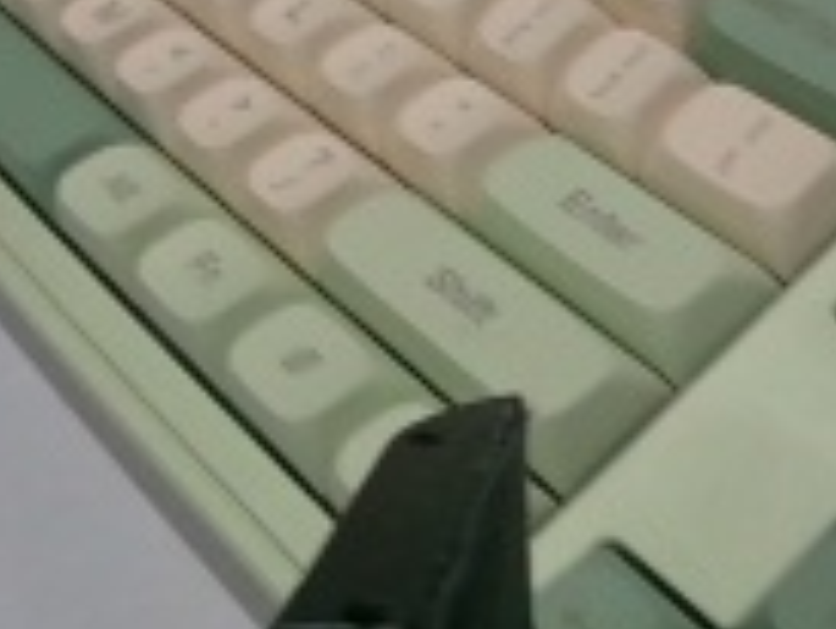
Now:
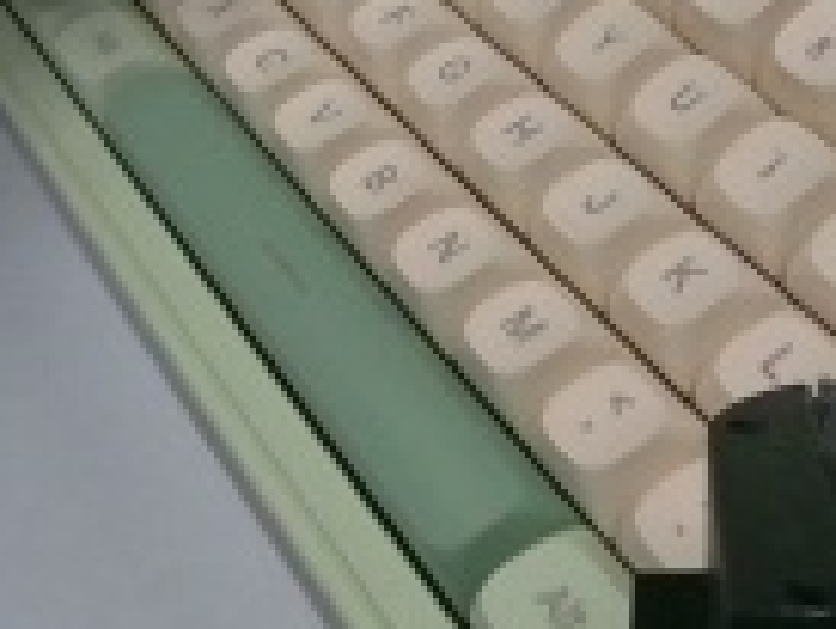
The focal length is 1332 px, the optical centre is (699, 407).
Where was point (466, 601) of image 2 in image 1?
[47, 195]
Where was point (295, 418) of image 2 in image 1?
out of view
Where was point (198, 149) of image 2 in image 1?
out of view
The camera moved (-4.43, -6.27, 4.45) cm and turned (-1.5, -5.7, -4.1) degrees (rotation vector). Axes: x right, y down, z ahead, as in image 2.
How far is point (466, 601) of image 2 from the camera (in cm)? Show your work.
Same point in image 1: (47, 195)
Lens distortion: small
Corrected for the turn = (47, 195) rotated by (1.5, 5.7, 4.1) degrees = (218, 129)
Shift in y = 129 - 601 = -472 px
Pixels from centre = 129 - 407 = -278 px
Depth = (focal length × move down - pixels from centre × move ahead) / shift = (1332 × (-6.27) - (-278) × 4.45) / (-472) = (-8351.64 - (-1237.1)) / (-472) = -7114.54 / (-472) = 15.1 cm
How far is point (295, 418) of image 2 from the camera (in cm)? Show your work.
Same point in image 1: out of view, so can't triangulate
Depth ≈ 17.4 cm
